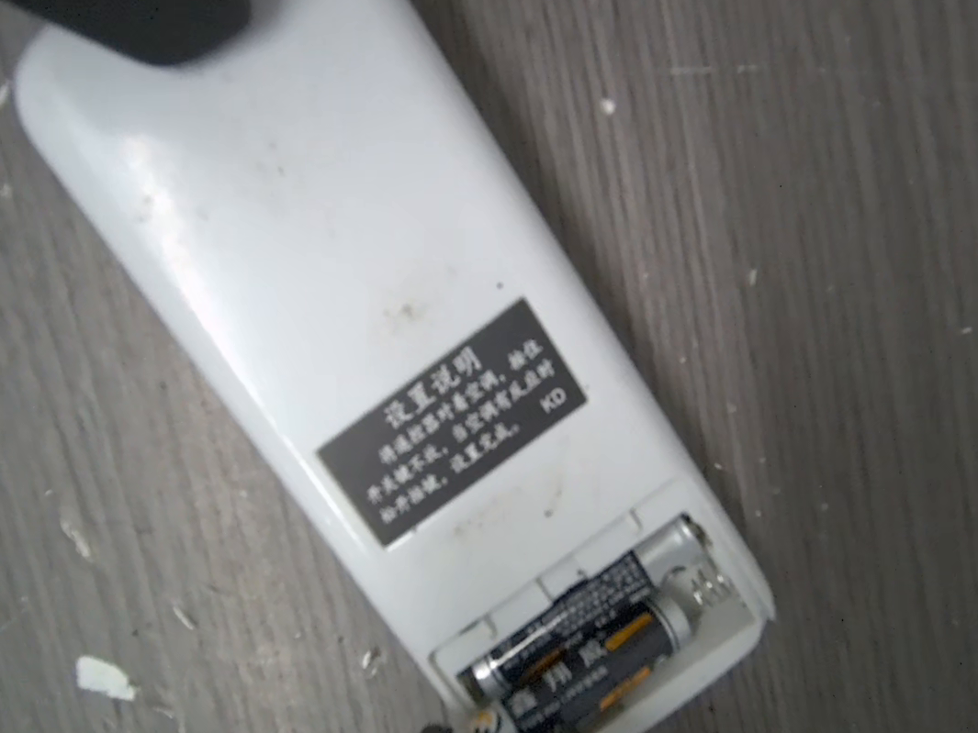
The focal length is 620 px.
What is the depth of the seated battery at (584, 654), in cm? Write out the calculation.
Real span: about 1.8 cm
Endpoints: (549, 607), (620, 701)
Apparent span = sqrt((620 - 549)^2 + (701 - 607)^2) = 118 px
Depth = focal length * real span / apparent span = 620 * 1.8 / 118 = 9.5 cm
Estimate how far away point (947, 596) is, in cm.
11.4
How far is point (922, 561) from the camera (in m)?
0.11
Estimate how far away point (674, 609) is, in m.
0.10
